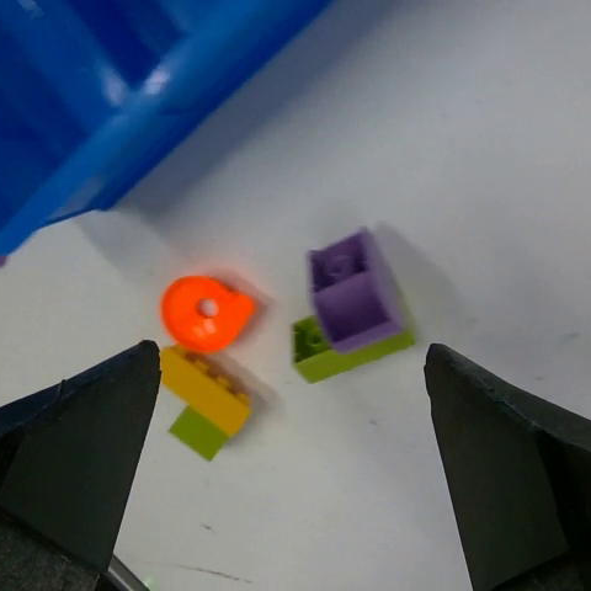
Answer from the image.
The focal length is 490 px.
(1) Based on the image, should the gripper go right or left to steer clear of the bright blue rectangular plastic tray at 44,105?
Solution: right
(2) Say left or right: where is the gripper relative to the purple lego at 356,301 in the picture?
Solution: left
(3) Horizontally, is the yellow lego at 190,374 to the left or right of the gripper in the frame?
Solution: left
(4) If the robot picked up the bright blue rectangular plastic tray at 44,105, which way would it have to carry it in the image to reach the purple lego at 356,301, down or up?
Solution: down
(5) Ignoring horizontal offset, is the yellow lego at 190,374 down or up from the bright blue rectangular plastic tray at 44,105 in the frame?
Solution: down
